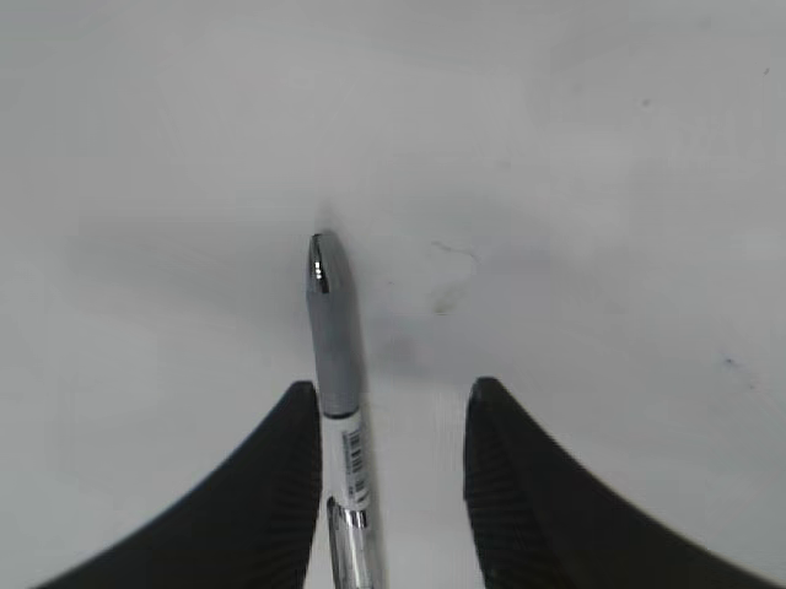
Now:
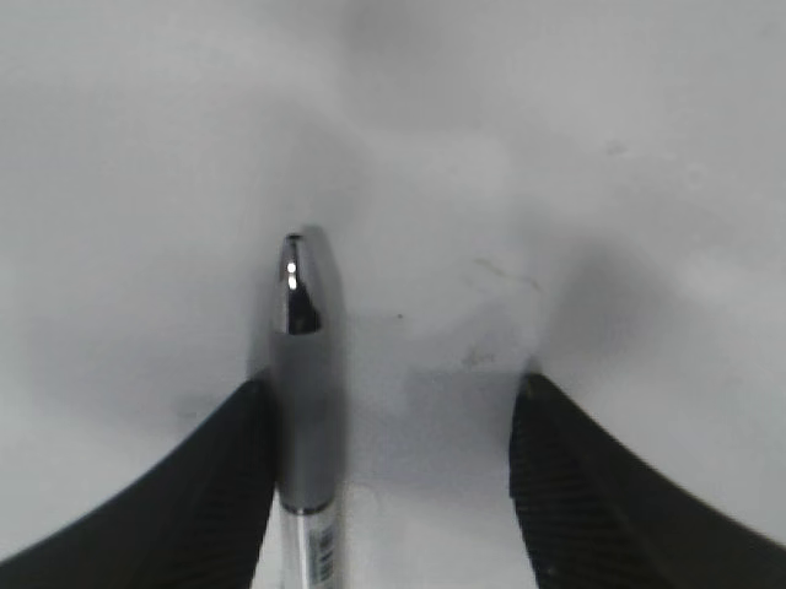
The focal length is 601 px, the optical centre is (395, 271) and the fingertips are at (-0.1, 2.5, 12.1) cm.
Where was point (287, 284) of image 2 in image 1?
[315, 274]
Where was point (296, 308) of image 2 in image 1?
[321, 283]
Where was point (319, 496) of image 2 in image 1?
[346, 406]
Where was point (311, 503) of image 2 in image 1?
[341, 411]
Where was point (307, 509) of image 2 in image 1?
[339, 415]
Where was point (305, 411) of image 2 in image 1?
[331, 343]
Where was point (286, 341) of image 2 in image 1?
[316, 298]
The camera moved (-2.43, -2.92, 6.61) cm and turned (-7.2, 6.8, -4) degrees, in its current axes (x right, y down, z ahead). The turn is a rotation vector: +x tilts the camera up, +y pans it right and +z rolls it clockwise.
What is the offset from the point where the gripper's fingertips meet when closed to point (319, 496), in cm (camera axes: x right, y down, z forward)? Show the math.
Match in image 1: (346, 406)
Lens distortion: small
Without the rotation = (346, 406) rotated by (7.2, -6.8, 4) degrees = (268, 324)
Disparity in y = 324 - 496 = -172 px
Pixels from centre = 324 - 271 = 53 px
Depth = (focal length * move down - pixels from centre * move ahead) / disparity = (601 * (-2.92) - 53 * 6.61) / (-172) = (-1754.92 - 350.33) / (-172) = -2105.25 / (-172) = 12.2 cm
Right of the camera = (x - centre x) * depth / focal length = (319 - 395) * 12.2 / 601 = -1.5 cm
Down from the camera = (y - centre y) * depth / focal length = (496 - 271) * 12.2 / 601 = 4.6 cm
From the fingertips = (right, down, depth) - fingertips = (-1.5, 4.6, 12.2) - (-0.1, 2.5, 12.1) = (-1.4, 2.1, 0.1) cm
If I closed now, would that point be between the fingertips? no
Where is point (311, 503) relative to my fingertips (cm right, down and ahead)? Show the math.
Match in image 1: (341, 411)
Lens distortion: small
Without the rotation = (341, 411) rotated by (7.2, -6.8, 4) degrees = (263, 329)
Disparity in y = 329 - 503 = -174 px
Pixels from centre = 329 - 271 = 58 px
Depth = (focal length * move down - pixels from centre * move ahead) / disparity = (601 * (-2.92) - 58 * 6.61) / (-174) = (-1754.92 - 383.38) / (-174) = -2138.3 / (-174) = 12.3 cm
Right of the camera = (x - centre x) * depth / focal length = (311 - 395) * 12.3 / 601 = -1.7 cm
Down from the camera = (y - centre y) * depth / focal length = (503 - 271) * 12.3 / 601 = 4.7 cm
From the fingertips = (right, down, depth) - fingertips = (-1.7, 4.7, 12.3) - (-0.1, 2.5, 12.1) = (-1.6, 2.2, 0.2) cm
If I closed now, would that point be between the fingertips? no
